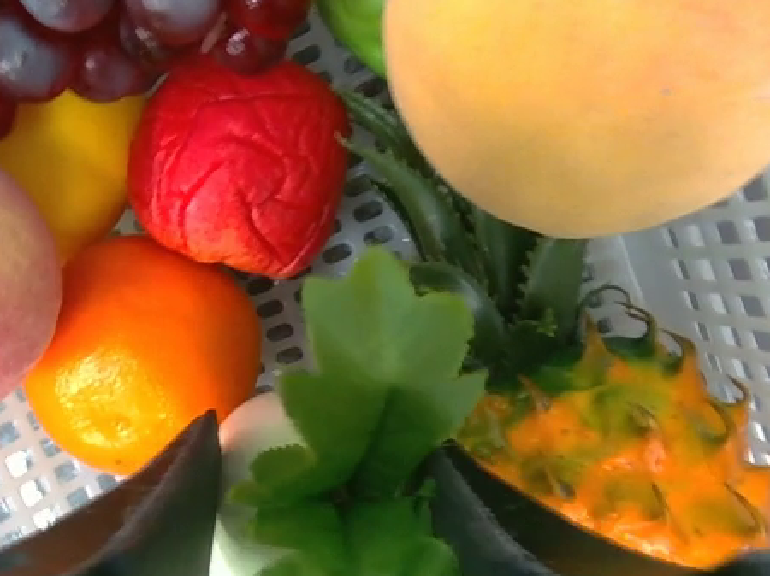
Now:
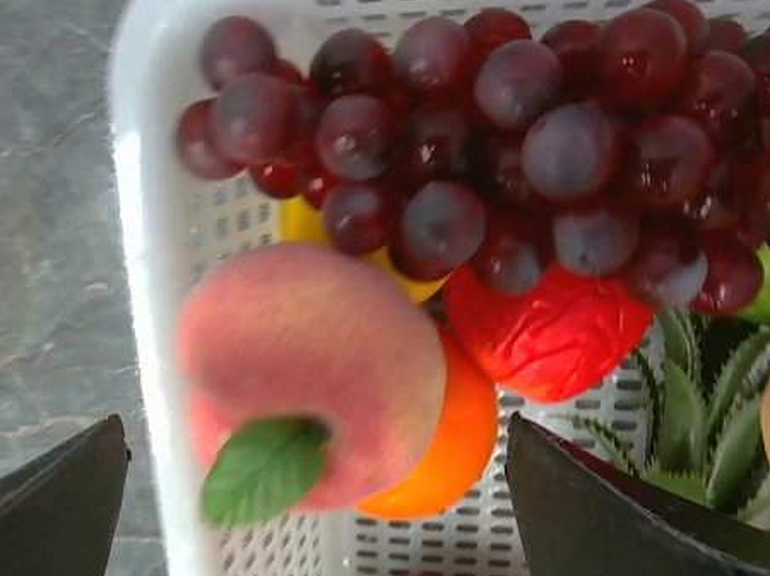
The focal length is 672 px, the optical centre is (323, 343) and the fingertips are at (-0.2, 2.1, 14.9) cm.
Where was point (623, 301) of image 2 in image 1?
[254, 97]
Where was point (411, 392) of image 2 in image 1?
out of view
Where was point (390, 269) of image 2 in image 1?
out of view
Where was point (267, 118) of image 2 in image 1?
out of view
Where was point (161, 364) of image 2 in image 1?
out of view
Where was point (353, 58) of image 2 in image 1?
out of view
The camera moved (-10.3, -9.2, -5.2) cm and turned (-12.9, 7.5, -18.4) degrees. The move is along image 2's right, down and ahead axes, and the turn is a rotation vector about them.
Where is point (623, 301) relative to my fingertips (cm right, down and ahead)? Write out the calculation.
Same point in image 1: (254, 97)
Lens distortion: small
Without the rotation = (254, 97) rotated by (12.9, -7.5, 18.4) degrees = (270, -123)
Disparity in y = -123 − 301 = -424 px
Pixels from centre = -123 − 343 = -466 px
Depth = (focal length × move down − pixels from centre × move ahead) ÷ disparity = (672 × (-9.2) − (-466) × (-5.2)) ÷ (-424) = (-6182.4 − 2423.2) ÷ (-424) = -8605.6 ÷ (-424) = 20.3 cm
Right of the camera = (x − centre x) × depth ÷ focal length = (623 − 323) × 20.3 ÷ 672 = 9.1 cm
Down from the camera = (y − centre y) × depth ÷ focal length = (301 − 343) × 20.3 ÷ 672 = -1.3 cm
Offset = (right, down, depth) − fingertips = (9.1, -1.3, 20.3) − (-0.2, 2.1, 14.9) = (9.3, -3.4, 5.4) cm
Between the fingers? no
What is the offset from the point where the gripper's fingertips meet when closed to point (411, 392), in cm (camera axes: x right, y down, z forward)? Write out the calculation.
Same point in image 1: out of view, so can't triangulate
Estimated depth ≈ 16.1 cm
Right of the camera = (x − centre x) × depth ÷ focal length = (411 − 323) × 16.1 ÷ 672 = 2.1 cm
Down from the camera = (y − centre y) × depth ÷ focal length = (392 − 343) × 16.1 ÷ 672 = 1.2 cm
Offset = (right, down, depth) − fingertips = (2.1, 1.2, 16.1) − (-0.2, 2.1, 14.9) = (2.3, -0.9, 1.2) cm
Between the fingers? maybe
